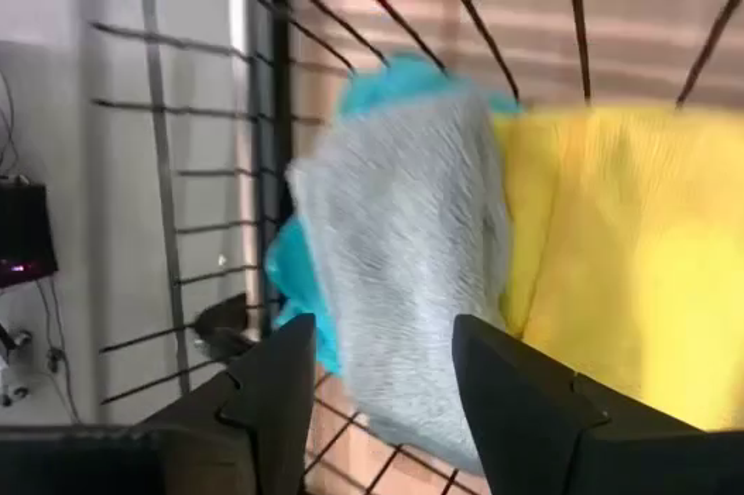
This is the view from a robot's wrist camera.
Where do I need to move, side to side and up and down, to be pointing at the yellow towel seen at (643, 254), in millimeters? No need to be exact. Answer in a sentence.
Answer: The offset is 92 mm to the right and 2 mm up.
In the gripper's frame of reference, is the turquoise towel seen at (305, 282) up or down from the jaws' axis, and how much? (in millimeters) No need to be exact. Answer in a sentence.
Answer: For the arm to point straight at the turquoise towel seen at (305, 282), its up/down shift in the gripper's own frame is 34 mm down.
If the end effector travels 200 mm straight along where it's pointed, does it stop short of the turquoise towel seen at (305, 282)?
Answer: No.
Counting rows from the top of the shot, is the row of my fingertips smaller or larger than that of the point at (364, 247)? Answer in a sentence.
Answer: The row number is larger for the fingertips.
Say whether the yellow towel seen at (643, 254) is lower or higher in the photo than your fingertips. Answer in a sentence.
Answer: The yellow towel seen at (643, 254) is higher in the photo.
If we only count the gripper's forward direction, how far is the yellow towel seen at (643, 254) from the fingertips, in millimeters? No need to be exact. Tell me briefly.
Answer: About 53 mm.
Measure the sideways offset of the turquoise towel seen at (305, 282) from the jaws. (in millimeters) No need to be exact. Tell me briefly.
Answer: 33 mm to the left, more or less.
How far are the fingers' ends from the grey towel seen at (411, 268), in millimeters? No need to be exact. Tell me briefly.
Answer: Close to 61 mm.
